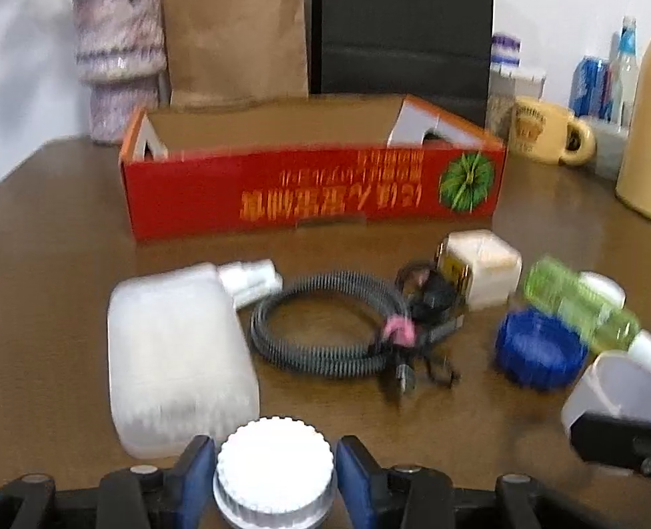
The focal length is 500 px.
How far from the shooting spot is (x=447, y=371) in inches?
10.11

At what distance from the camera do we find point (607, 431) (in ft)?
0.494

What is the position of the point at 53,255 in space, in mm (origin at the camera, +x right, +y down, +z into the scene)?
(-217, -12, 359)

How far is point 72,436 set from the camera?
20.3 cm

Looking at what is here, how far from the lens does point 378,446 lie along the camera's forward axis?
21.2 cm

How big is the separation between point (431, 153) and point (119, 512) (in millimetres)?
379

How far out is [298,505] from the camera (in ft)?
0.417

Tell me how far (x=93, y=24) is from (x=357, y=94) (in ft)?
1.248

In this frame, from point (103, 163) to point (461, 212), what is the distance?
42.6cm

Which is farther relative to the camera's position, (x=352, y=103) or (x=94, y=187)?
(x=352, y=103)

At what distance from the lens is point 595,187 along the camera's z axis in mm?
596

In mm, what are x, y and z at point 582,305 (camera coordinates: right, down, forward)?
(162, 21, 283)

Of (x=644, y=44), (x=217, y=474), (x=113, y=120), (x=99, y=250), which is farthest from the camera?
(x=644, y=44)

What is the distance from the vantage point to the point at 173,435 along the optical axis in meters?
0.197

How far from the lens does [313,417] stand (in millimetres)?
226

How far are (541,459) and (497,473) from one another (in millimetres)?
26

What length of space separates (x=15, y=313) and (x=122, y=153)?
0.144 meters

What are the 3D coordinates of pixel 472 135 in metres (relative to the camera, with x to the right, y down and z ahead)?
(0.148, -0.131, 0.474)

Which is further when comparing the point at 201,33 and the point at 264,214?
the point at 201,33

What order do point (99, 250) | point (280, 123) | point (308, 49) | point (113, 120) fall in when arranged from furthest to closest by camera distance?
point (308, 49) > point (113, 120) > point (280, 123) > point (99, 250)

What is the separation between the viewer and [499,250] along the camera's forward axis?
322mm

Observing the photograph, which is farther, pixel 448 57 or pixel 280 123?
pixel 448 57

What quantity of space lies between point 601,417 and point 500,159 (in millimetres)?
315
